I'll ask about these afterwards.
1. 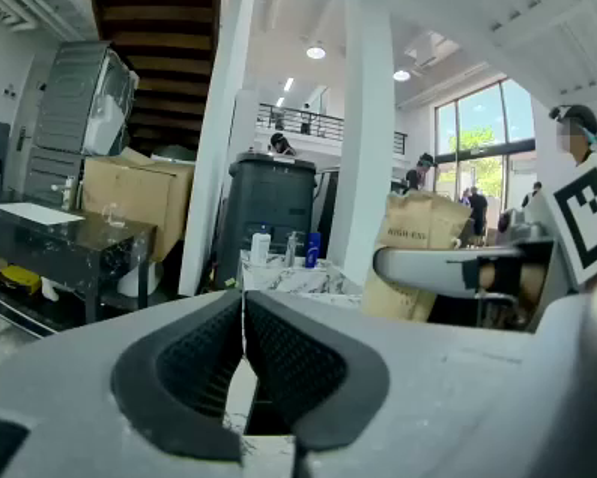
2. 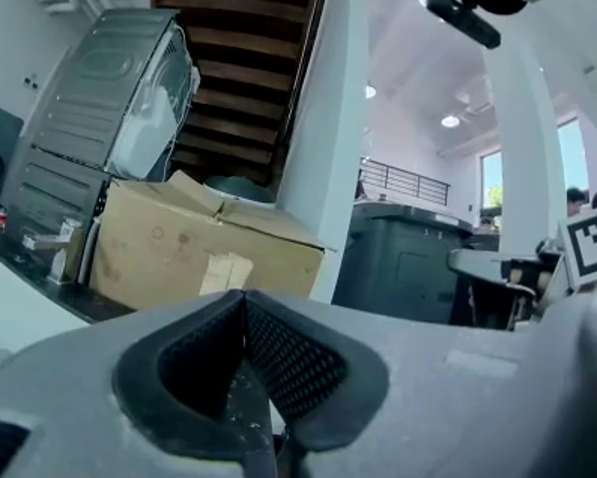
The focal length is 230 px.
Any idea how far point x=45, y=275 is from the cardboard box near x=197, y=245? Roughly 1.3 ft
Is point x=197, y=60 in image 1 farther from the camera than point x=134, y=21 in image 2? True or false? True
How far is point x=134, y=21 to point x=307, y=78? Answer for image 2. Roughly 4.5 ft
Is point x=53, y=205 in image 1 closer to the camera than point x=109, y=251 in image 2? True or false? False
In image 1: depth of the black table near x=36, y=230 Roughly 1.4 ft
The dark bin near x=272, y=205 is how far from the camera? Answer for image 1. Roughly 4.5 ft
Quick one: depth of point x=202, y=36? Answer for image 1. Roughly 4.8 ft
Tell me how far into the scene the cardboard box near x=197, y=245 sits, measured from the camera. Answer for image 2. Roughly 1.4 ft
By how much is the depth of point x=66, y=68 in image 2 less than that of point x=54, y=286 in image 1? 0.9 ft
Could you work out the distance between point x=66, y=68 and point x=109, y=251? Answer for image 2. Roughly 3.4 ft
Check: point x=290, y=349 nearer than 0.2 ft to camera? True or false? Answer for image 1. False
